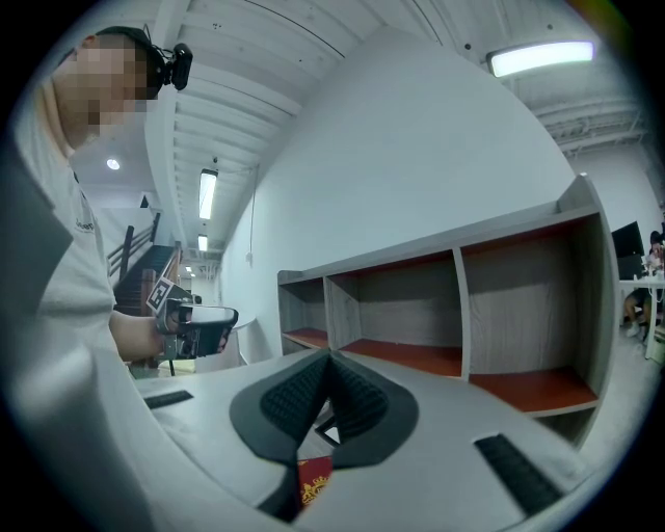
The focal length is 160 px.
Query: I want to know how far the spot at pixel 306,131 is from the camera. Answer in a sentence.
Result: From the lens, the spot at pixel 306,131 is about 32.6 in away.
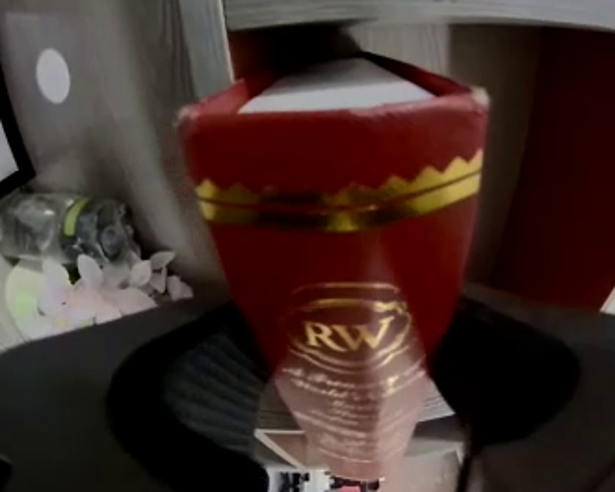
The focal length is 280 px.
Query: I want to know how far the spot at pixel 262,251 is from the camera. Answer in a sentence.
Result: From the lens, the spot at pixel 262,251 is about 2.3 in away.
